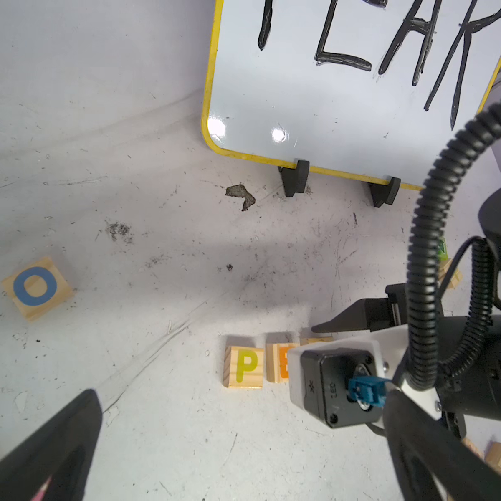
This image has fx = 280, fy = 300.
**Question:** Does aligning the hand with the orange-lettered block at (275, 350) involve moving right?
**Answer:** yes

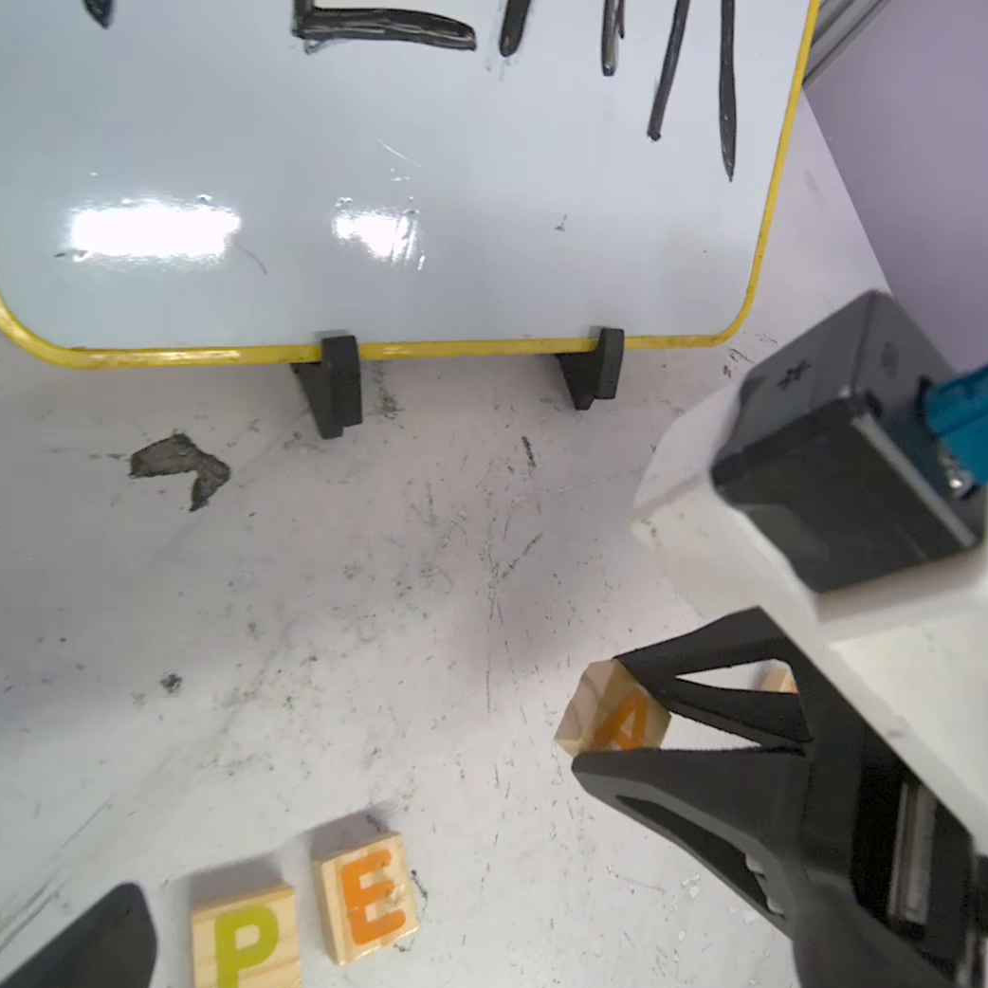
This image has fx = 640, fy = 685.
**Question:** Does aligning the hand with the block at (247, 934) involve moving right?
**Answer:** no

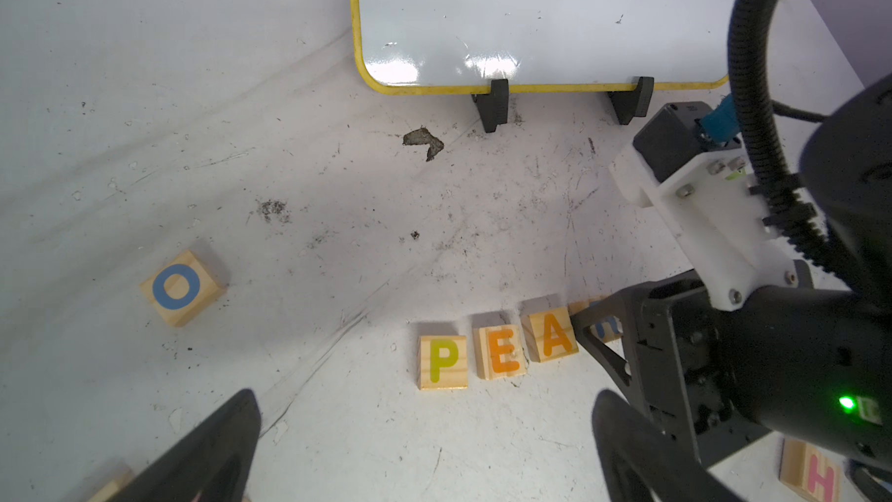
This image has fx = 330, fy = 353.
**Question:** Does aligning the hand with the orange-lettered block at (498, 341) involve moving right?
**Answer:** yes

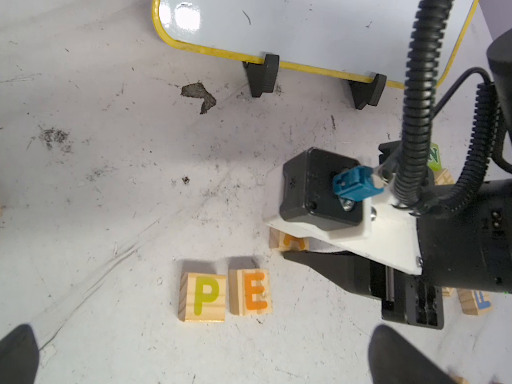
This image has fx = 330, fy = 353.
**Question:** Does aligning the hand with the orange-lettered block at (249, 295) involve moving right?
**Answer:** yes

